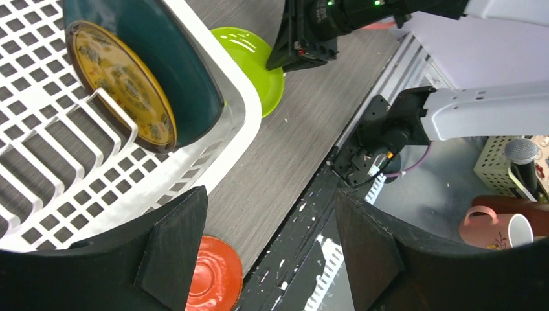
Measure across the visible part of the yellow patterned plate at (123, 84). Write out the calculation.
Physical size ≈ 14.8 cm
Opposite edges: (67, 29), (177, 133)
Size in pixels = √((177 − 67)² + (133 − 29)²) = 151 px
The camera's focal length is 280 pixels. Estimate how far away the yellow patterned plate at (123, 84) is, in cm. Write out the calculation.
Depth = focal length × physical size ÷ size in pixels = 280 × 14.8 ÷ 151 = 27.4 cm
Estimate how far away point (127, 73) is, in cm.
26.7
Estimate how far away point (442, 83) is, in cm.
67.7
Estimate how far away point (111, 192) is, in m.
0.34
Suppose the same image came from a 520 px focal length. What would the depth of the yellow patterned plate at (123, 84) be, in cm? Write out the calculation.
Depth = focal length × physical size ÷ size in pixels = 520 × 14.8 ÷ 151 = 51.0 cm
